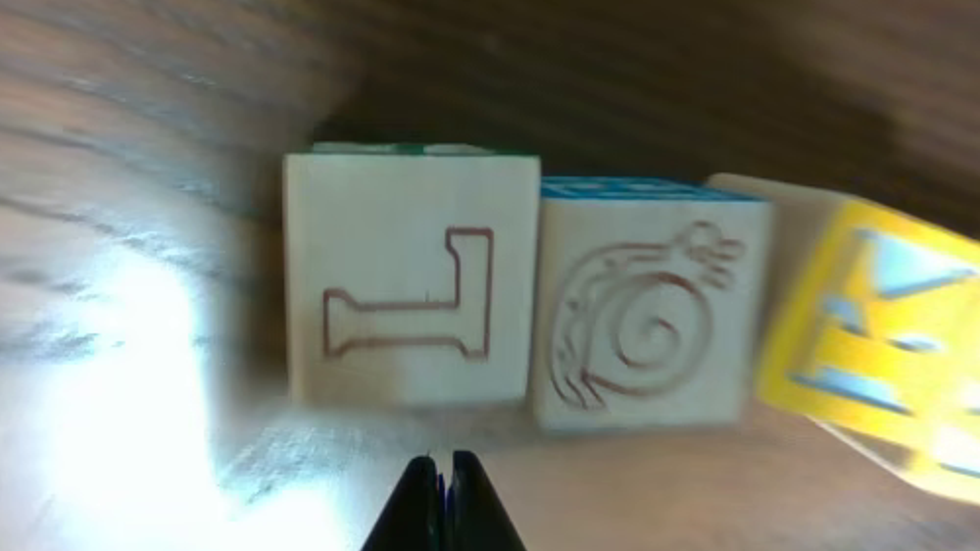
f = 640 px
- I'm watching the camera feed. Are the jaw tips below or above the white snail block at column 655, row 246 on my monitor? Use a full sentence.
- In the image, the jaw tips are below the white snail block at column 655, row 246.
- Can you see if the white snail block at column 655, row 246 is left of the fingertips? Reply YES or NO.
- NO
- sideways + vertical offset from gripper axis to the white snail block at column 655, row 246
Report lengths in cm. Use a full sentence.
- To center the white snail block at column 655, row 246 on the tool axis, the gripper moves 2.9 cm right and 4.0 cm up.
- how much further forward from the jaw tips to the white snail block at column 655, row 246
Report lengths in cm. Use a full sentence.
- Moving straight along its axis, the tool tip reaches the level of the white snail block at column 655, row 246 after 0.5 cm.
